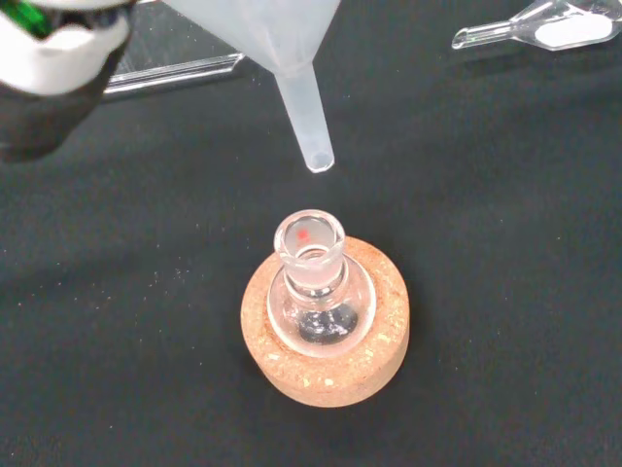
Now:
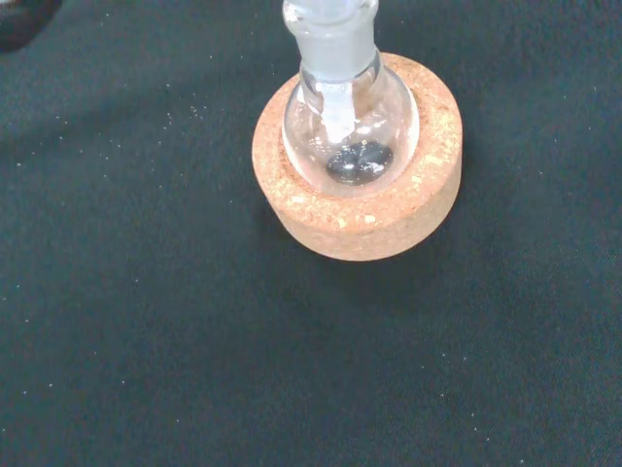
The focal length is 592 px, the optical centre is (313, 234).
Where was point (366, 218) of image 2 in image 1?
[326, 381]
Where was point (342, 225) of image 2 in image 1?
[306, 384]
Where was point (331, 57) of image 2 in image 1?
[307, 274]
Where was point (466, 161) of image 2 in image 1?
[413, 329]
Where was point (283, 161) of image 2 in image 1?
[265, 321]
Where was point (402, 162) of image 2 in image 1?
[361, 333]
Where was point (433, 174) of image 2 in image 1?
[382, 350]
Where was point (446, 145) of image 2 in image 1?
[395, 326]
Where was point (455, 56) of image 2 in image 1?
[414, 236]
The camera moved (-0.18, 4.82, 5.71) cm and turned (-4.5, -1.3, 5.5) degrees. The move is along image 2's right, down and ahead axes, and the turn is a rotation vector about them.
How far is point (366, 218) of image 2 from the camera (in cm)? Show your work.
Same point in image 1: (326, 381)
Lens distortion: small
Corrected for the turn = (326, 381) rotated by (4.5, 1.3, -5.5) degrees = (351, 330)
Shift in y = 330 − 218 = 112 px
Pixels from centre = 330 − 234 = 96 px
Depth = (focal length × move down − pixels from centre × move ahead) ÷ shift = (592 × 4.82 − 96 × 5.71) ÷ 112 = (2853.44 − 548.16) ÷ 112 = 2305.28 ÷ 112 = 20.6 cm
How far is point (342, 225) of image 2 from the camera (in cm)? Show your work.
Same point in image 1: (306, 384)
Lens distortion: small
Corrected for the turn = (306, 384) rotated by (4.5, 1.3, -5.5) degrees = (331, 335)
Shift in y = 335 − 225 = 110 px
Pixels from centre = 335 − 234 = 101 px
Depth = (focal length × move down − pixels from centre × move ahead) ÷ shift = (592 × 4.82 − 101 × 5.71) ÷ 110 = (2853.44 − 576.71) ÷ 110 = 2276.73 ÷ 110 = 20.7 cm
